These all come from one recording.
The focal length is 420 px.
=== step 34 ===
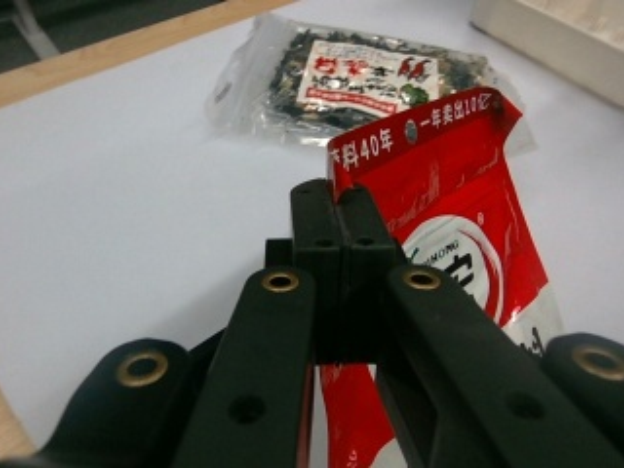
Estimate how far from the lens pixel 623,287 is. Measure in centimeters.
31 centimeters
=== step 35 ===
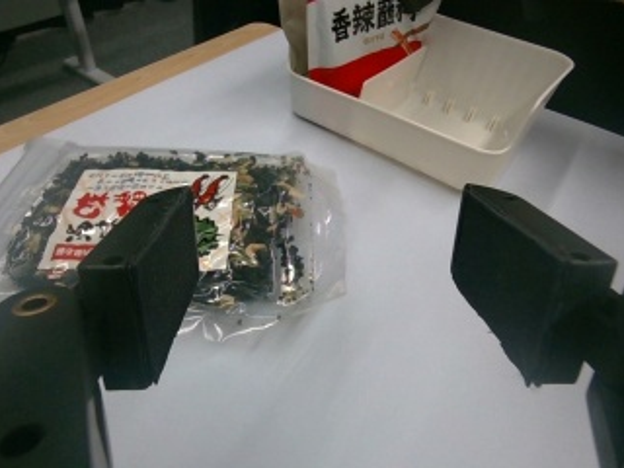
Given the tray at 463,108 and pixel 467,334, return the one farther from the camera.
the tray at 463,108
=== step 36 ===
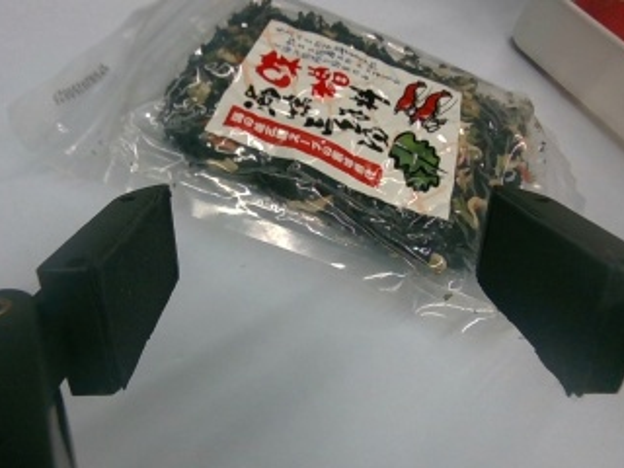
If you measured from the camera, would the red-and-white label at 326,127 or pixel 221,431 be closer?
pixel 221,431
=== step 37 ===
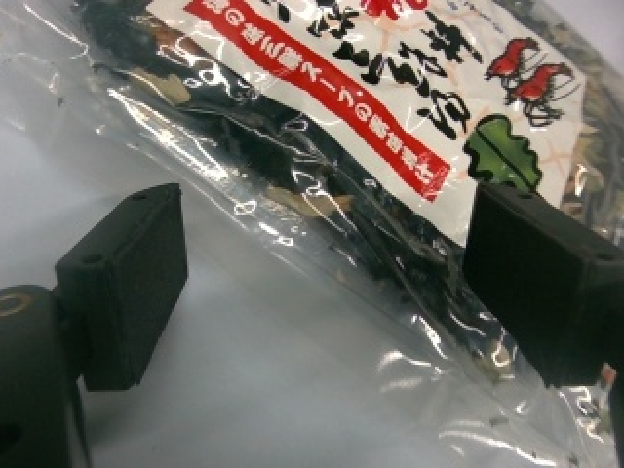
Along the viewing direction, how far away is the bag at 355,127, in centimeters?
11 centimeters
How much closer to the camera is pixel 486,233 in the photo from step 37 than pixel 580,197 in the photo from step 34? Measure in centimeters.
26 centimeters
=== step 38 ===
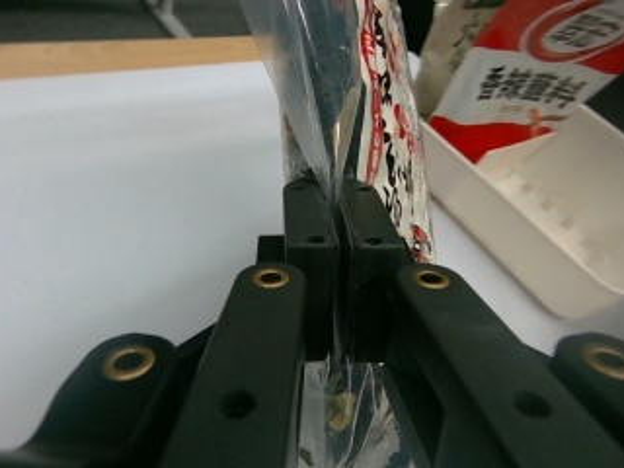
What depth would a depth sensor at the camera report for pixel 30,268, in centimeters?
21 centimeters
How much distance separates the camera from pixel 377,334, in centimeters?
9 centimeters
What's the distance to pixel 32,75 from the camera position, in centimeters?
31 centimeters
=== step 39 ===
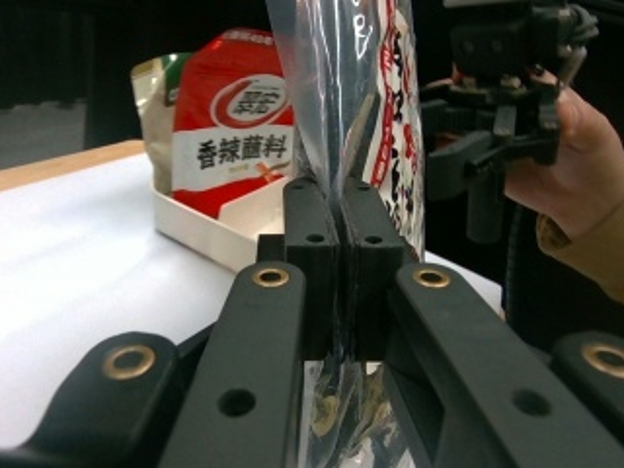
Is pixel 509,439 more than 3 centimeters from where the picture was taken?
yes
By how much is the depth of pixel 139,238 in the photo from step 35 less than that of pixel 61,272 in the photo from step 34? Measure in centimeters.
18 centimeters
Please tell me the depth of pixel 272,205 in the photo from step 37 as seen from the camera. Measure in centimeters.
10 centimeters
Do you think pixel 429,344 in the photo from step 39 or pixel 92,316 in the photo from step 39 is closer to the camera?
pixel 429,344 in the photo from step 39
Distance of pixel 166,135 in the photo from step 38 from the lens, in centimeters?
31 centimeters
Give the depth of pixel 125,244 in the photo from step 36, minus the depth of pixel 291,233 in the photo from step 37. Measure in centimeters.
-2 centimeters
